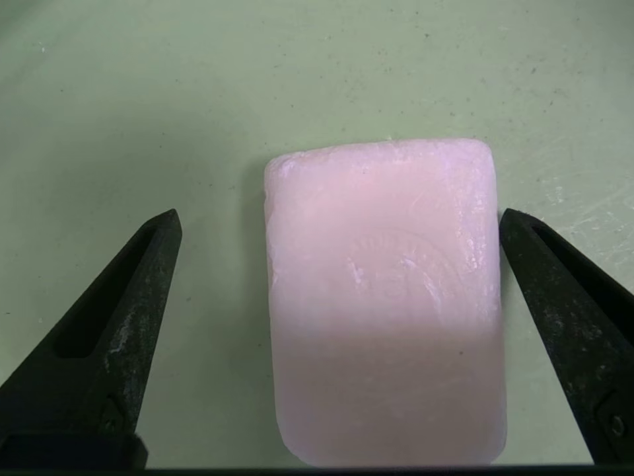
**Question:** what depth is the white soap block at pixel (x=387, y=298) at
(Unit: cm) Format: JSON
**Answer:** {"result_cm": 10.4}

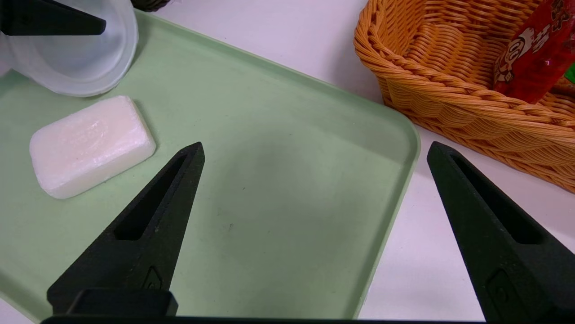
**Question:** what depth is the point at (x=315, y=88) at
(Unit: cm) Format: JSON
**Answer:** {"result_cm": 28.0}

